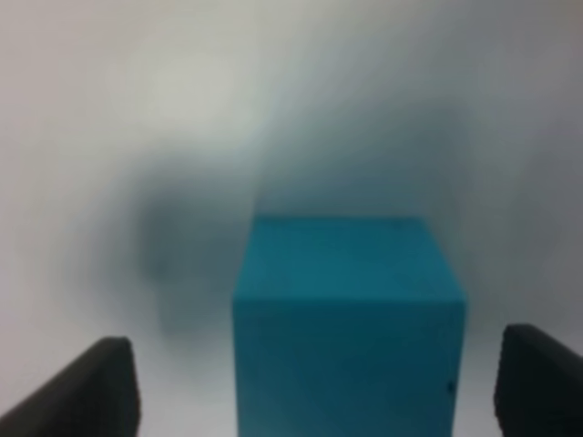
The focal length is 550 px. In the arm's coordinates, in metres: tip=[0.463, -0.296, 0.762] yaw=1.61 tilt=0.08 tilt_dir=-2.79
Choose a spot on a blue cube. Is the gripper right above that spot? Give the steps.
Blue cube: at (346, 319)
Where the gripper would land: (310, 362)
Error right in the image ≈ 0.006 m
Error up in the image ≈ 0.021 m
Image right, in the arm's axes = (cos(yaw), sin(yaw)) = (cos(1.61), sin(1.61)) = (-0.039, 0.999)
Image up, in the arm's axes = (-sin(yaw), cos(yaw)) = (-0.999, -0.039)
Move = error right × image right + error up × image up = 0.006 × (-0.039, 0.999) + 0.021 × (-0.999, -0.039) = (-0.021, 0.005) m
Target = tip + move = (0.463, -0.296) + (-0.021, 0.005) = (0.442, -0.291) m
Distance to move = √((-0.021)² + 0.005²) = 0.022 m
Lined up (within 0.02 m)? 0.022 ≥ 0.02, so no
